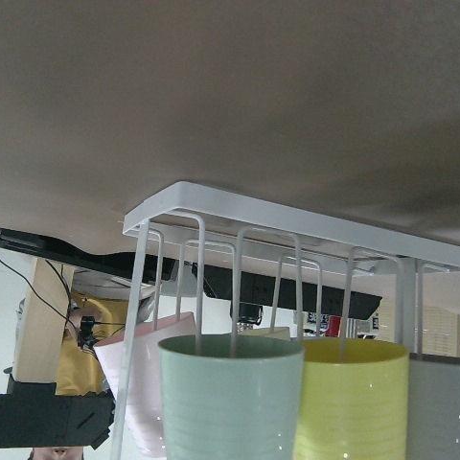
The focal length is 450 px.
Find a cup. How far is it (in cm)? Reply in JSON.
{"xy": [231, 407], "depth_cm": 19.8}
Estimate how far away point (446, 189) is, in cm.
19.2
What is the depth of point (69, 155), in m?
0.217
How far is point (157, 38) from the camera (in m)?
0.110
